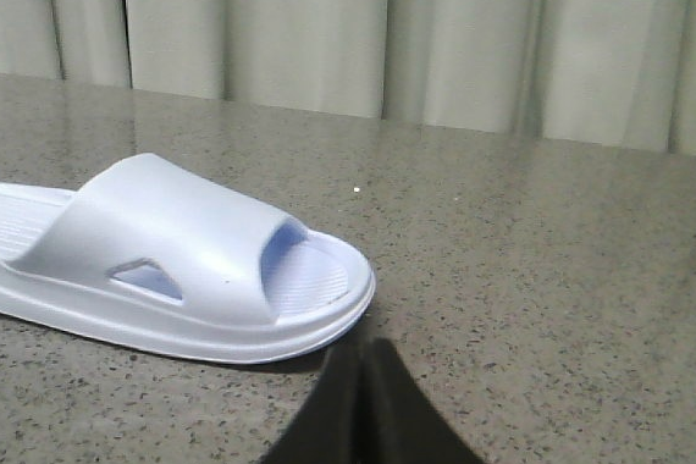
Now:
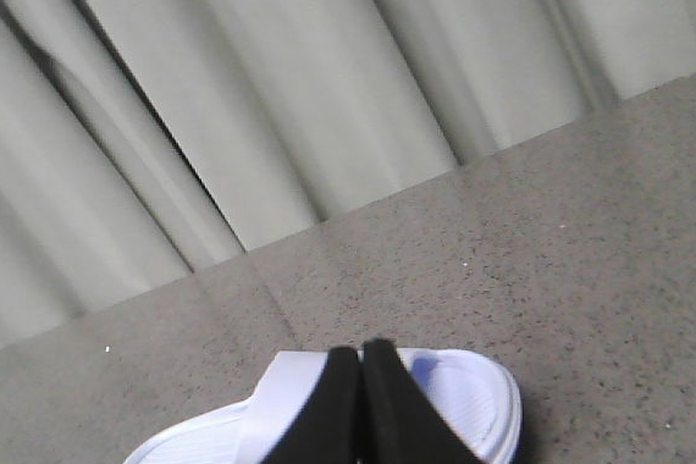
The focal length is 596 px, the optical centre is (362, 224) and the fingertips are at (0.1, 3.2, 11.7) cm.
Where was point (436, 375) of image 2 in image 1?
[296, 250]
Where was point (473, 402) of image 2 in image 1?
[325, 280]
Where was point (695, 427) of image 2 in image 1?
[510, 376]
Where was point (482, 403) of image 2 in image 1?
[336, 283]
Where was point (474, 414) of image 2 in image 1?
[321, 289]
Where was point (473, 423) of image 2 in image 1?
[317, 294]
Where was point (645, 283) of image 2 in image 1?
[509, 265]
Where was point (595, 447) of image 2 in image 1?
[417, 359]
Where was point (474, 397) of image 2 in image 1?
[329, 277]
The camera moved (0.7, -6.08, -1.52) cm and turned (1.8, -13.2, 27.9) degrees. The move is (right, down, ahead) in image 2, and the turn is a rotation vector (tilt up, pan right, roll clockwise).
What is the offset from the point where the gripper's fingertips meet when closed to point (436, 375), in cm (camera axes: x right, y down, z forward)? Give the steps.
Same point in image 1: (296, 250)
Lens distortion: small
With the camera's turn undone = (296, 250) rotated by (-1.8, 13.2, -27.9) degrees = (453, 263)
Parallax in y = 263 - 375 = -112 px
Pixels from centre = 263 - 224 = 39 px
Depth = (focal length · move down - pixels from centre · move ahead) / parallax = (596 · (-6.08) - 39 · (-1.52)) / (-112) = (-3623.68 - (-59.28)) / (-112) = -3564.4 / (-112) = 31.8 cm
Right of the camera = (x - centre x) · depth / focal length = (436 - 362) · 31.8 / 596 = 3.9 cm
Down from the camera = (y - centre y) · depth / focal length = (375 - 224) · 31.8 / 596 = 8.1 cm
Offset = (right, down, depth) - fingertips = (3.9, 8.1, 31.8) - (0.1, 3.2, 11.7) = (3.8, 4.9, 20.1) cm
Would closing now pinch that exact spot? no
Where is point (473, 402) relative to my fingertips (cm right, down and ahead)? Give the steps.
Same point in image 1: (325, 280)
Lens distortion: small
With the camera's turn undone = (325, 280) rotated by (-1.8, 13.2, -27.9) degrees = (494, 277)
Parallax in y = 277 - 402 = -125 px
Pixels from centre = 277 - 224 = 53 px
Depth = (focal length · move down - pixels from centre · move ahead) / parallax = (596 · (-6.08) - 53 · (-1.52)) / (-125) = (-3623.68 - (-80.56)) / (-125) = -3543.12 / (-125) = 28.3 cm
Right of the camera = (x - centre x) · depth / focal length = (473 - 362) · 28.3 / 596 = 5.3 cm
Down from the camera = (y - centre y) · depth / focal length = (402 - 224) · 28.3 / 596 = 8.5 cm
Offset = (right, down, depth) - fingertips = (5.3, 8.5, 28.3) - (0.1, 3.2, 11.7) = (5.2, 5.3, 16.6) cm
Would closing now pinch that exact spot? no
